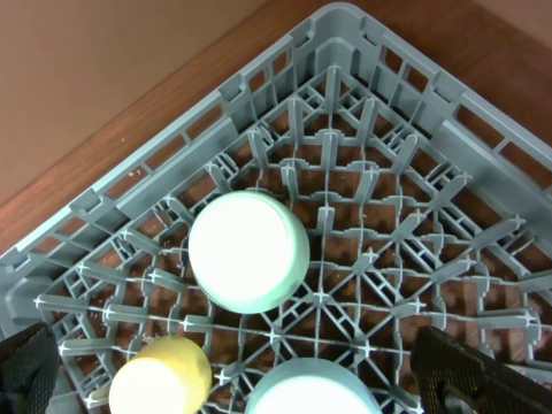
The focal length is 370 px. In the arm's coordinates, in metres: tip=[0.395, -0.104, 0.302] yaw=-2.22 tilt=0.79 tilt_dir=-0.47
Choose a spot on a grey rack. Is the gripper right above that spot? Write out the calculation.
Grey rack: at (338, 136)
Going straight down, the gripper lands at: (287, 343)
Gap right in the image ≈ 0.065 m
Gap up in the image ≈ 0.215 m
Image right, in the arm's axes = (cos(yaw), sin(yaw)) = (cos(-2.22), sin(-2.22)) = (-0.605, -0.797)
Image up, in the arm's axes = (-sin(yaw), cos(yaw)) = (0.797, -0.605)
Move = gap right * image right + gap up * image up = 0.065 * (-0.605, -0.797) + 0.215 * (0.797, -0.605) = (0.132, -0.182) m
Target = tip + move = (0.395, -0.104) + (0.132, -0.182) = (0.527, -0.286) m
Distance to move = sqrt(0.132^2 + (-0.182)^2) = 0.225 m
Lined up (within 0.02 m)? 0.225 >= 0.02, so no
